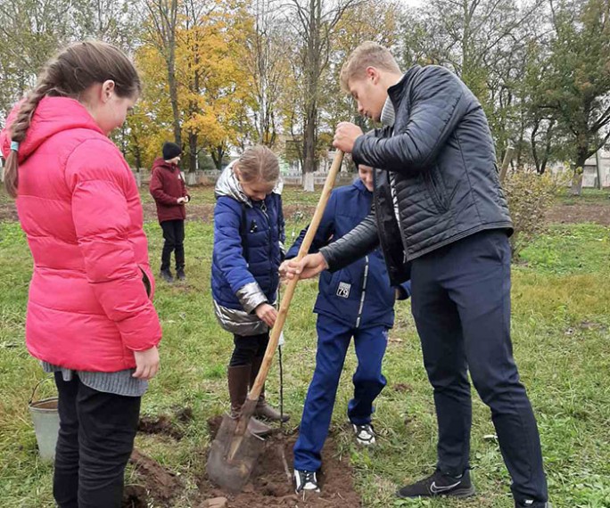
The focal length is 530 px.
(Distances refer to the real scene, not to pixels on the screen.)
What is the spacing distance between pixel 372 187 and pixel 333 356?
939mm

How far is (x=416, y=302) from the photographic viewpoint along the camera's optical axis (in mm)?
2461

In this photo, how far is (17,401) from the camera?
131 inches

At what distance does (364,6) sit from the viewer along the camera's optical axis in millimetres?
28062

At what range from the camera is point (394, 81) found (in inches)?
96.8

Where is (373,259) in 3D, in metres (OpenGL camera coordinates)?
(0.38, -0.03, -2.94)

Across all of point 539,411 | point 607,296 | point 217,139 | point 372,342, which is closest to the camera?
point 372,342

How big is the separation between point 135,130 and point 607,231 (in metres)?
25.8

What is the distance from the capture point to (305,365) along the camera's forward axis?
4.38 meters

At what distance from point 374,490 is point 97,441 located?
1487 millimetres

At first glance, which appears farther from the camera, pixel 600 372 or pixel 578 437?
pixel 600 372

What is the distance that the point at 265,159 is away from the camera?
2922mm

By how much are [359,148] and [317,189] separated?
89.0ft

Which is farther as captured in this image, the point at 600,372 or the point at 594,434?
the point at 600,372

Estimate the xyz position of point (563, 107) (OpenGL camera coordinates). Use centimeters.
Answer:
(1197, 680, -2456)

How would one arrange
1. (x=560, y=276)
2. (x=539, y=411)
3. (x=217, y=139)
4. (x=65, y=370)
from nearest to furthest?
(x=65, y=370)
(x=539, y=411)
(x=560, y=276)
(x=217, y=139)

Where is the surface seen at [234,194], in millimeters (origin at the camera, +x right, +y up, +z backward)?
(-393, 333, -2977)

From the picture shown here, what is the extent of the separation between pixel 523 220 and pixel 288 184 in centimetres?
2940

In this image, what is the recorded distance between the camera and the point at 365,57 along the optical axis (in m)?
2.45

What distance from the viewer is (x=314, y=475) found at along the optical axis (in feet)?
9.07

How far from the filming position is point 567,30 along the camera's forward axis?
24.4 metres

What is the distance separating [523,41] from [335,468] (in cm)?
3063

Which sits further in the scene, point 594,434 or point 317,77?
point 317,77
